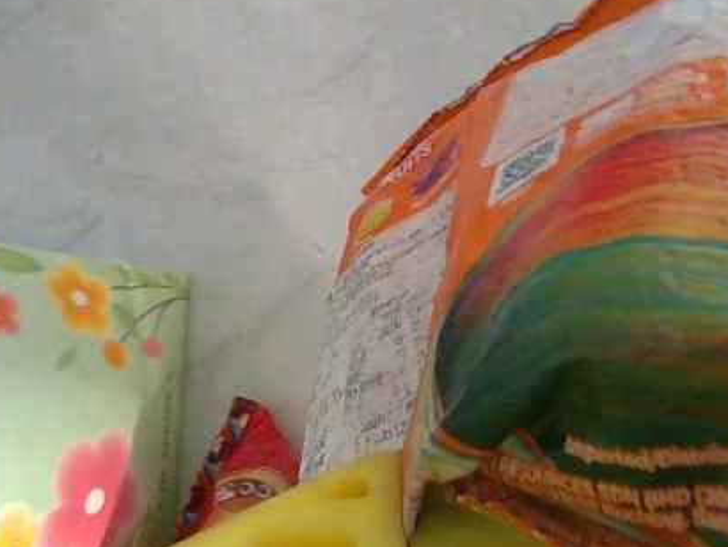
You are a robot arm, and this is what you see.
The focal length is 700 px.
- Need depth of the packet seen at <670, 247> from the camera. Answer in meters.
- Around 0.062 meters.
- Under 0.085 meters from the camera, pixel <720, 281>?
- Yes.
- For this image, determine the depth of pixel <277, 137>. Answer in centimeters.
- Around 45.3 centimeters.
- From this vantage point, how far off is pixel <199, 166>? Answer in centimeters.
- Around 47.8 centimeters.
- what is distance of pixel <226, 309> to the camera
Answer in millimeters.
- Around 447 millimeters.
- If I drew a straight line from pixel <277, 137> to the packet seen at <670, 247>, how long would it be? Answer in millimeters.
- Around 408 millimeters.
